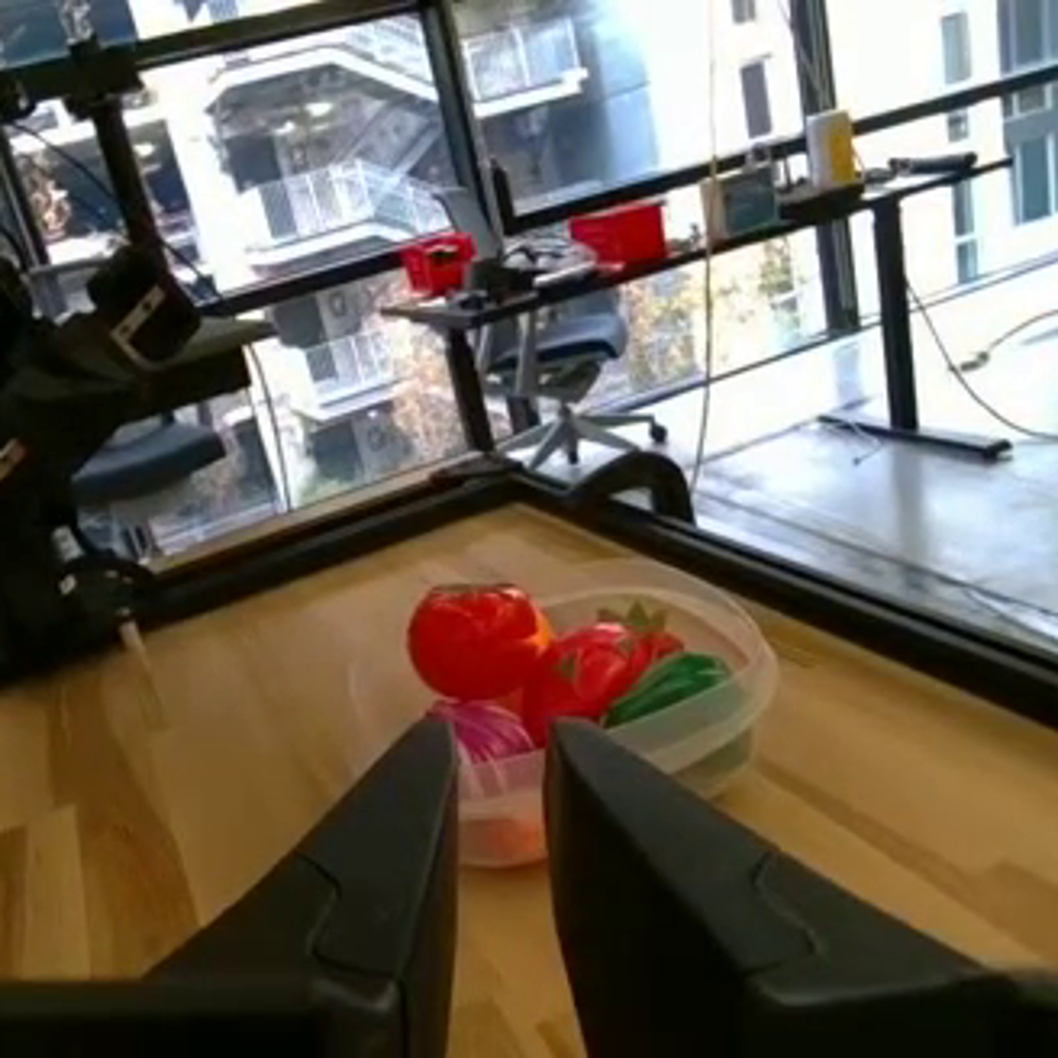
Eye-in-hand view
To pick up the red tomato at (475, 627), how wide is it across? Around 5.9 centimetres
